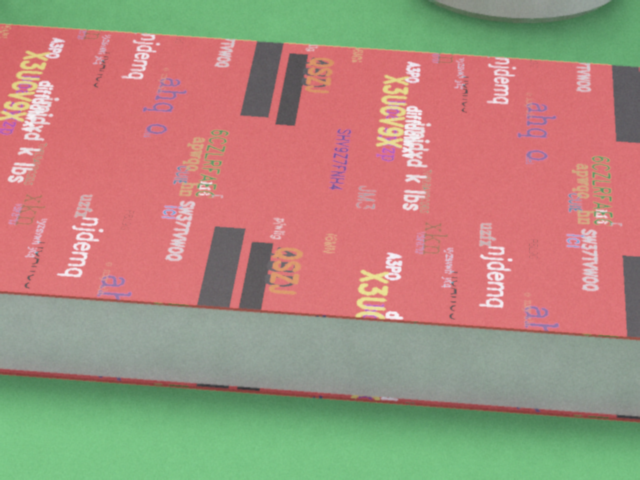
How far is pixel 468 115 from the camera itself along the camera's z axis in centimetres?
72.7

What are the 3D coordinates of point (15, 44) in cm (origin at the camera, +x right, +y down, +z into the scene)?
(-10.0, -6.4, 75.7)

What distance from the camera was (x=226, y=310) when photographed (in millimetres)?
633

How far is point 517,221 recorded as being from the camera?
0.674 m

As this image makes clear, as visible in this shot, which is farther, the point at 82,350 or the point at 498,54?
the point at 498,54

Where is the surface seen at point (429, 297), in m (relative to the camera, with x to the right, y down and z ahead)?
(0.030, 0.016, 0.638)

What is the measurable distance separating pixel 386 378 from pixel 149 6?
25.3cm

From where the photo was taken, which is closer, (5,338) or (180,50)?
(5,338)

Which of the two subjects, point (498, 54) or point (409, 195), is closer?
point (409, 195)

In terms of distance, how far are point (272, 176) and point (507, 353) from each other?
101 mm

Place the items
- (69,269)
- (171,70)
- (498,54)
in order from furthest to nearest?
(498,54), (171,70), (69,269)

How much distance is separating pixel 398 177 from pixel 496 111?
53mm

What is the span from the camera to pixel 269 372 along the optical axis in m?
0.643

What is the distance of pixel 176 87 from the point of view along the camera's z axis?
73.6 centimetres

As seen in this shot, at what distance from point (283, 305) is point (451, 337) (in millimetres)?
47

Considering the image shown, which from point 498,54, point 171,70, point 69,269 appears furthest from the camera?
point 498,54

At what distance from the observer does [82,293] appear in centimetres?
63.4

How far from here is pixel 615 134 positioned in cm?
72.0

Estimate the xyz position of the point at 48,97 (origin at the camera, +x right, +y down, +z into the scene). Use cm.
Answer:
(-8.5, -4.5, 72.8)

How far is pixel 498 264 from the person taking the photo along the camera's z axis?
2.146ft

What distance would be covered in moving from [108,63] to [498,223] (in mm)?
151

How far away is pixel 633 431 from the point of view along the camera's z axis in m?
0.637

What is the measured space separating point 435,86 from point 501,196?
6.9 centimetres
